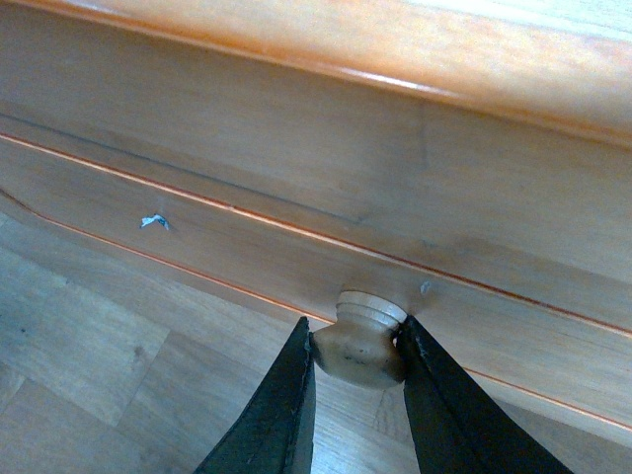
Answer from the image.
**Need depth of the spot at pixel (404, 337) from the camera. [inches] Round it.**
3 inches

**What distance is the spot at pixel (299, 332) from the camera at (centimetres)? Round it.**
9 centimetres

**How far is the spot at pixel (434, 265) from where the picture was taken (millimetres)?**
75 millimetres

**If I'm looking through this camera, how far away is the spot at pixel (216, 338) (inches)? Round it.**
17 inches

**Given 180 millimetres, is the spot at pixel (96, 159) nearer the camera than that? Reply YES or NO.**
YES

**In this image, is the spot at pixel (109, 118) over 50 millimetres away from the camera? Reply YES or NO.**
YES

